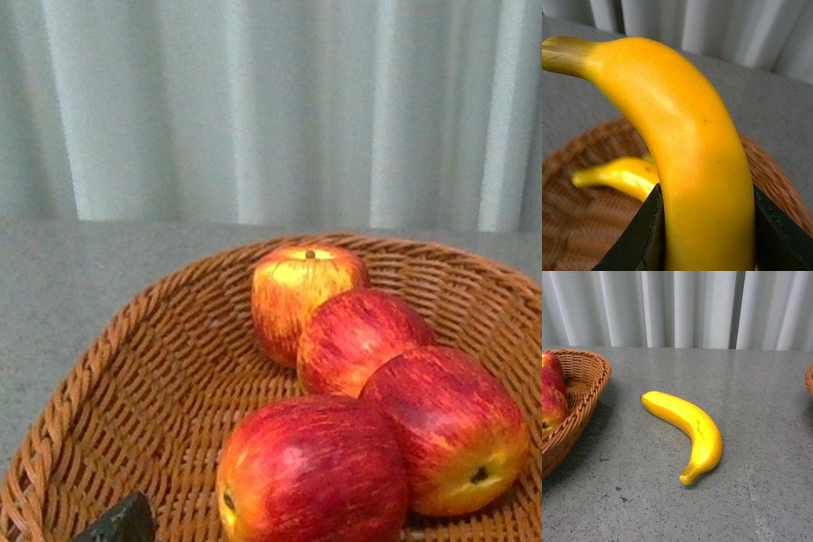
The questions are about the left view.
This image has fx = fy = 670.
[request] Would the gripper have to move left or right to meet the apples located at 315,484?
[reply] left
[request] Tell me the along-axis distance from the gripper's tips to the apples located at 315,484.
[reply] 10.0 centimeters
